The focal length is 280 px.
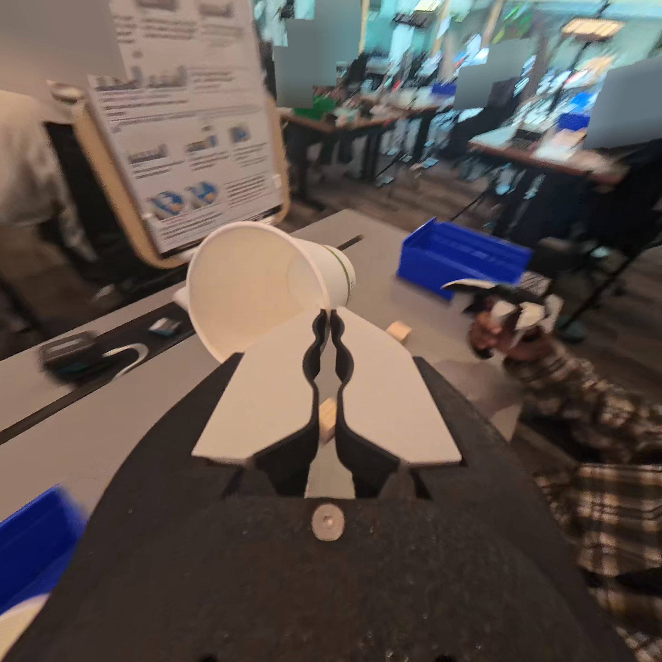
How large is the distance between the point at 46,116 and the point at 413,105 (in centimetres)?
315.1

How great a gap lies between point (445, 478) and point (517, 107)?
182.92 inches

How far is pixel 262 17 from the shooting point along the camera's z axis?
4742mm

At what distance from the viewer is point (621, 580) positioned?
12.44 inches

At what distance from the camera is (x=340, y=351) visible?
0.324 feet

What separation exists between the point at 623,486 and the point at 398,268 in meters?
0.586

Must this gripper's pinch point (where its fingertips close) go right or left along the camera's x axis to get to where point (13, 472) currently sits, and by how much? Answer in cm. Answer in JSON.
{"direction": "left", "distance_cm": 42.8}

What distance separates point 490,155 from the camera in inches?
66.97

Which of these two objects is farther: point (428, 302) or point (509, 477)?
point (428, 302)

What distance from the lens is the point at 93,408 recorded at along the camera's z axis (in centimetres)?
44.8

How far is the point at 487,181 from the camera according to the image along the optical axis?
12.139 ft

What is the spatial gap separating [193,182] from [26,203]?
33.41 inches

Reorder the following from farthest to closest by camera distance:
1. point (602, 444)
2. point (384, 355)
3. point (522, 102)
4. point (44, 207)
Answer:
point (522, 102)
point (44, 207)
point (602, 444)
point (384, 355)

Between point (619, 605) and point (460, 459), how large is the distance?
45.6cm

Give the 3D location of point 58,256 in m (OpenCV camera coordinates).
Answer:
(-1.873, -0.515, 1.908)

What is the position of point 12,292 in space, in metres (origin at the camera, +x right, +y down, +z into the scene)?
(-1.204, -0.144, 1.051)

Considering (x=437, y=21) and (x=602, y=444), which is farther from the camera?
(x=437, y=21)

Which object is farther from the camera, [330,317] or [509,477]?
[330,317]

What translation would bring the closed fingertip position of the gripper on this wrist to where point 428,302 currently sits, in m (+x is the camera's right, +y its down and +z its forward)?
(0.251, -0.063, 0.567)

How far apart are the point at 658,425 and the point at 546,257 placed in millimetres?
332

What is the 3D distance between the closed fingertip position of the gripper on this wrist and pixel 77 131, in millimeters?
439

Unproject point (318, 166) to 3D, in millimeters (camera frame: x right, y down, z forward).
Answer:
(-139, -1874, 3155)

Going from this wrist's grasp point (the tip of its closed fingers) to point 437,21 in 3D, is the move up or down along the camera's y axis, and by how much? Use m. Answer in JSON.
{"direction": "up", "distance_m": 4.868}

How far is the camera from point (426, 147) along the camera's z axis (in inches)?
168.04

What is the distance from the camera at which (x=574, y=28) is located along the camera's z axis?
1.807 m

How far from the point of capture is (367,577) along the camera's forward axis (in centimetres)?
4.3

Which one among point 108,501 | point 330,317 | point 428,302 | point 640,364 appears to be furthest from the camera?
point 640,364
